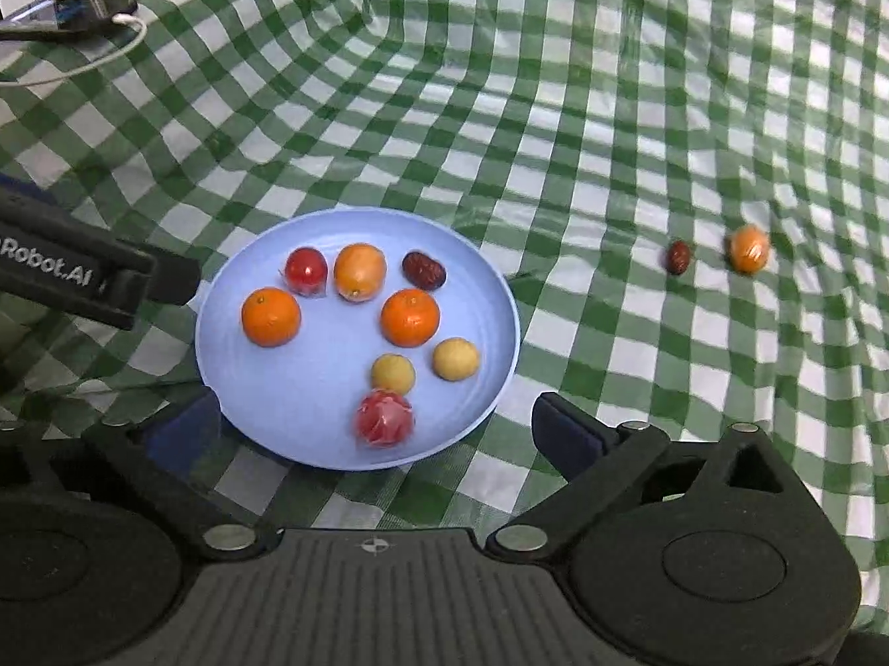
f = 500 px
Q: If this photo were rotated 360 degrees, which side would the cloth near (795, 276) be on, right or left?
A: right
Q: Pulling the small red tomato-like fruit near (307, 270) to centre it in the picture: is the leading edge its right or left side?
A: right
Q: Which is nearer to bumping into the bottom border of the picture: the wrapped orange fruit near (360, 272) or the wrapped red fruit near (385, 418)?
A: the wrapped red fruit
